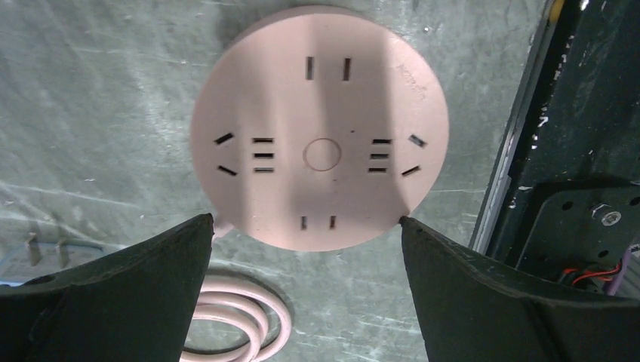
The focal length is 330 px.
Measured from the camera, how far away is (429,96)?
118 mm

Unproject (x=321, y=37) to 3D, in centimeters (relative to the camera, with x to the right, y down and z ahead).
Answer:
(0.1, -4.7, 10.4)

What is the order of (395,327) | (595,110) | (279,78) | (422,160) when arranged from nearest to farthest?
(279,78) → (422,160) → (595,110) → (395,327)

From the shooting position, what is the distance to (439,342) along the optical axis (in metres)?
0.102

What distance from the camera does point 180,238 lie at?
0.116 m

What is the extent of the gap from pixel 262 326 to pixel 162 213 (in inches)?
3.94

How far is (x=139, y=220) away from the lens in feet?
0.559

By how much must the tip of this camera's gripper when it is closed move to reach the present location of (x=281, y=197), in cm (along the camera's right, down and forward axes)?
(-1.0, -1.2, -1.4)

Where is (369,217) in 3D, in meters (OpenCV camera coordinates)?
(0.022, 0.015, 0.145)

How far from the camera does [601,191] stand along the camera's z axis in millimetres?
178

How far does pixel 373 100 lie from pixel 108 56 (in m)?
0.106

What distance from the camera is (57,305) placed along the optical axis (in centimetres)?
6.2

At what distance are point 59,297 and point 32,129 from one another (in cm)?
11.7

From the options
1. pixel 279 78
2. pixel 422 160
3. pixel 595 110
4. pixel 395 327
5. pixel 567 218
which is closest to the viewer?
pixel 279 78

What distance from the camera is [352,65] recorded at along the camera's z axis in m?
0.110

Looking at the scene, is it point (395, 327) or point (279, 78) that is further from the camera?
point (395, 327)

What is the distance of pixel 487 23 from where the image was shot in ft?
0.441

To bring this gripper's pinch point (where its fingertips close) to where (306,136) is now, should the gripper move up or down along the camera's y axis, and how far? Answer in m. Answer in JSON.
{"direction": "up", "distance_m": 0.035}

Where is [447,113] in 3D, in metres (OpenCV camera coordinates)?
(0.048, -0.026, 0.122)

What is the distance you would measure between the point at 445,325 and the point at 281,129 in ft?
0.275

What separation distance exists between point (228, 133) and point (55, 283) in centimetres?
6.7

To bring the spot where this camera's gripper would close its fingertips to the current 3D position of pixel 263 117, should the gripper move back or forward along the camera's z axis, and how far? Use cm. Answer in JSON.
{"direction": "back", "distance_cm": 3.3}

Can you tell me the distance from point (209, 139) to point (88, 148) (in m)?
0.070

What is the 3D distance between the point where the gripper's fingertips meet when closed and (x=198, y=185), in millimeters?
58

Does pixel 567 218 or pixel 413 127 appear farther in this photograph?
pixel 567 218

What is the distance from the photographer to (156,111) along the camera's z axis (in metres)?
0.141

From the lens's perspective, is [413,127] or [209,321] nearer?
[413,127]
